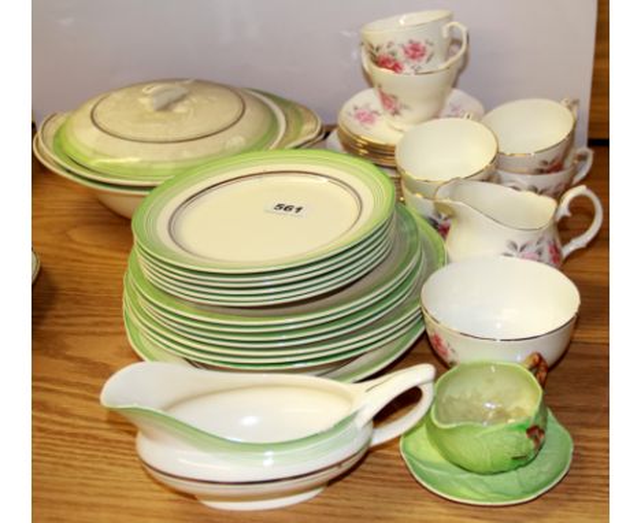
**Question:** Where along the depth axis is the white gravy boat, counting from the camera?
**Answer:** 105.2 cm

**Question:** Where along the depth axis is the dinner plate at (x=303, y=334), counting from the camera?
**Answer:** 107.5 cm

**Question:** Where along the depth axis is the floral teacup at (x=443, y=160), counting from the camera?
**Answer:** 128.0 cm

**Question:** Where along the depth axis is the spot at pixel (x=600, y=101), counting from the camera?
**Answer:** 139.8 cm

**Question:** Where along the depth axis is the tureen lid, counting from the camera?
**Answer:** 130.9 cm

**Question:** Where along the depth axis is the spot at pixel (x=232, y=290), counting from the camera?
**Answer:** 107.4 cm

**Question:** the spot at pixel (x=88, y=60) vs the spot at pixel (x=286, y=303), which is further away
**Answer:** the spot at pixel (x=88, y=60)

